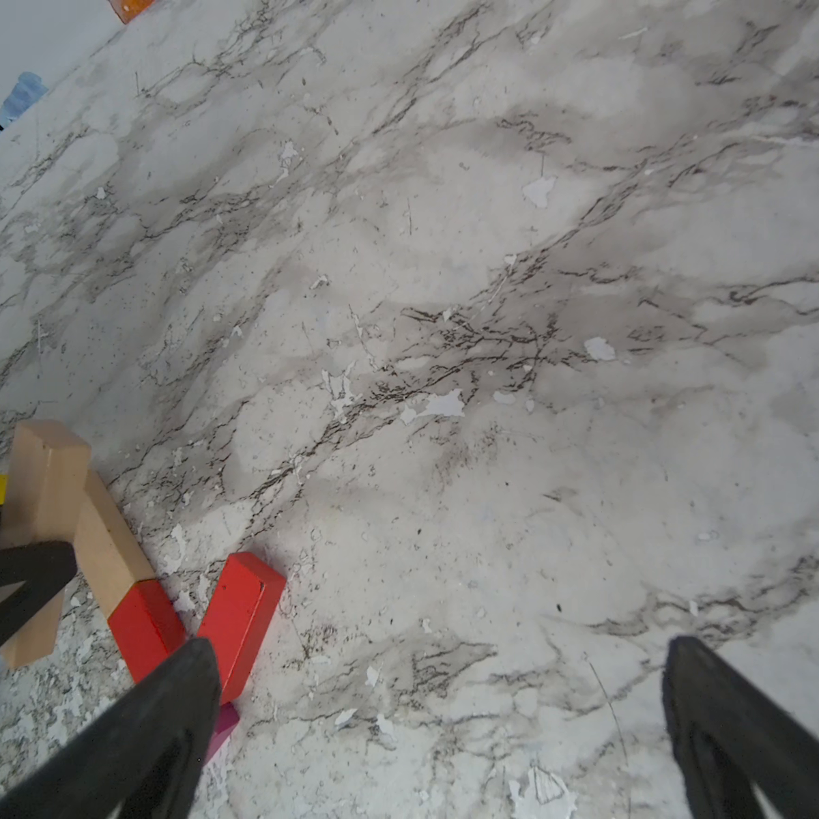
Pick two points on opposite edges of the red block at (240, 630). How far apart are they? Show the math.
Actual size: about 3.1 cm
Opposite edges: (205, 616), (262, 639)
Apparent size = sqrt((262 - 205)^2 + (639 - 616)^2) = 61 px
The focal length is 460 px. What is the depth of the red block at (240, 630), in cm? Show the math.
Depth = focal length * actual size / apparent size = 460 * 3.1 / 61 = 23.4 cm
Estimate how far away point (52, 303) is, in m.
0.354
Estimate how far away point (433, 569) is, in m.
0.209
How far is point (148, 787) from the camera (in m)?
0.081
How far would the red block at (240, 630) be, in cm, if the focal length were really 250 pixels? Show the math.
Depth = focal length * actual size / apparent size = 250 * 3.1 / 61 = 12.7 cm
